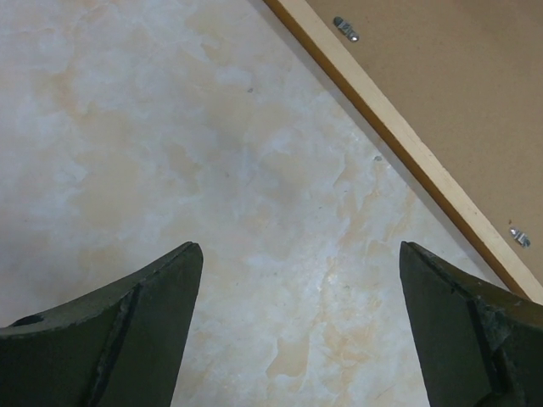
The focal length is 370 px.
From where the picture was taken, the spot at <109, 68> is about 10.1 in away.
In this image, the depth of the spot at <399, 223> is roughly 11.1 in.
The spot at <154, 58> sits 10.2 in from the camera.
